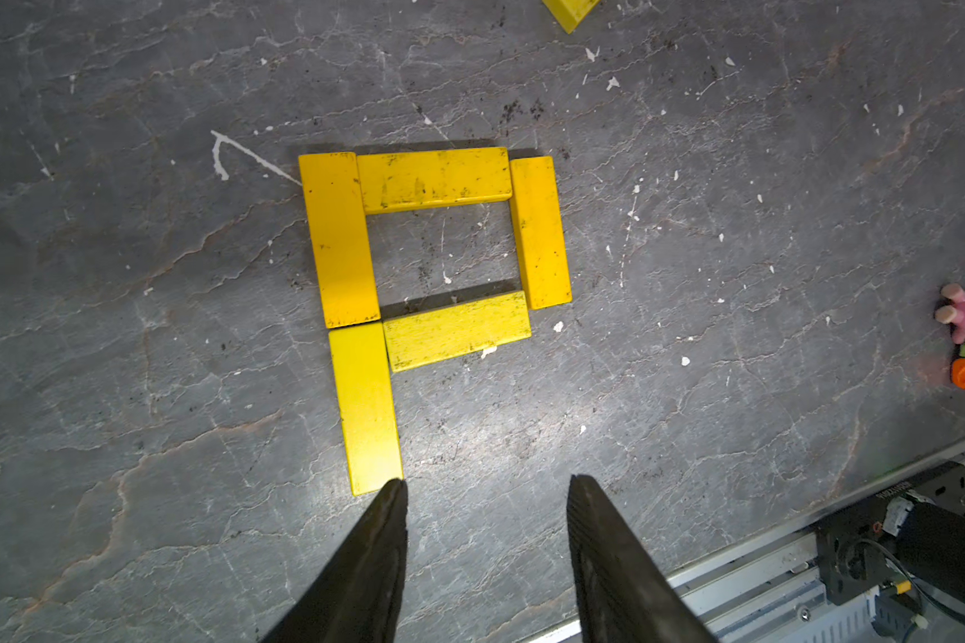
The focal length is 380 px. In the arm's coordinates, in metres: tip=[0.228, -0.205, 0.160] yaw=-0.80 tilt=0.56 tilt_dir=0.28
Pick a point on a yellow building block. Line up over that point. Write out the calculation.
Yellow building block: pixel (533, 204)
Where the gripper would land: (421, 381)
Gap right in the picture ≈ 0.068 m
Gap up in the picture ≈ 0.104 m
Picture right, in the arm's axes = (cos(yaw), sin(yaw)) = (cos(-0.80), sin(-0.80)) = (0.697, -0.717)
Picture up, in the arm's axes = (-sin(yaw), cos(yaw)) = (0.717, 0.697)
Move = gap right × picture right + gap up × picture up = 0.068 × (0.697, -0.717) + 0.104 × (0.717, 0.697) = (0.122, 0.024) m
Target = tip + move = (0.228, -0.205) + (0.122, 0.024) = (0.350, -0.181) m
Distance to move = √(0.122² + 0.024²) = 0.124 m
Lined up to begin with (within 0.02 m)? 0.124 ≥ 0.02, so no
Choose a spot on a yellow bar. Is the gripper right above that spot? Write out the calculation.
Yellow bar: pixel (413, 181)
Where the gripper would land: (421, 381)
Gap right in the picture ≈ -0.007 m
Gap up in the picture ≈ 0.112 m
Picture right, in the arm's axes = (cos(yaw), sin(yaw)) = (cos(-0.80), sin(-0.80)) = (0.697, -0.717)
Picture up, in the arm's axes = (-sin(yaw), cos(yaw)) = (0.717, 0.697)
Move = gap right × picture right + gap up × picture up = -0.007 × (0.697, -0.717) + 0.112 × (0.717, 0.697) = (0.075, 0.083) m
Target = tip + move = (0.228, -0.205) + (0.075, 0.083) = (0.303, -0.122) m
Distance to move = √(0.075² + 0.083²) = 0.112 m
Lined up (within 0.02 m)? 0.112 ≥ 0.02, so no
